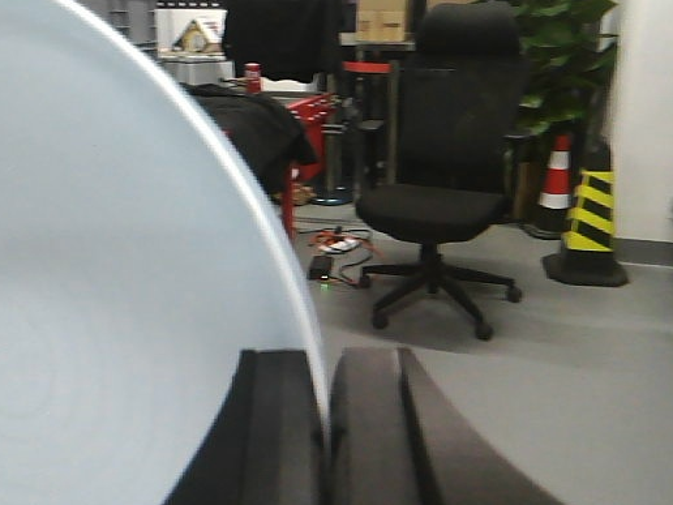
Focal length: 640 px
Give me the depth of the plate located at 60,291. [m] Somewhere near 0.157 meters.
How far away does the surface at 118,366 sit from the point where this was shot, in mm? Approximately 155 millimeters.
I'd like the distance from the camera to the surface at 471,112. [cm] Approximately 246.6 centimeters.
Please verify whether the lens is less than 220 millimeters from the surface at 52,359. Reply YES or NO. YES
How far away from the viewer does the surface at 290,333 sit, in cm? That's 12.2 centimeters.
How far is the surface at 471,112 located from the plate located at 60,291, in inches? Around 96.3 inches, point to point.
